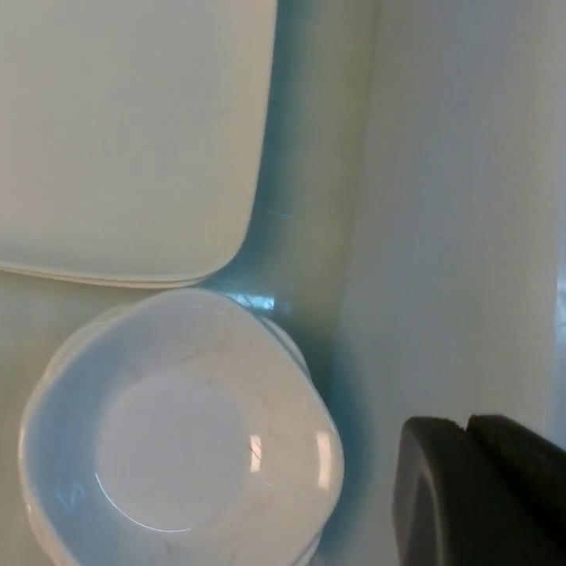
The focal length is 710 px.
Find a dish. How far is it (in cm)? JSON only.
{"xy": [181, 458], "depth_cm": 32.6}
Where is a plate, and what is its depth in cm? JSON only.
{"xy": [17, 136], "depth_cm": 34.0}
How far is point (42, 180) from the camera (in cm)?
34.1
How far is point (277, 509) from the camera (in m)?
0.322
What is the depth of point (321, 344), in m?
0.384
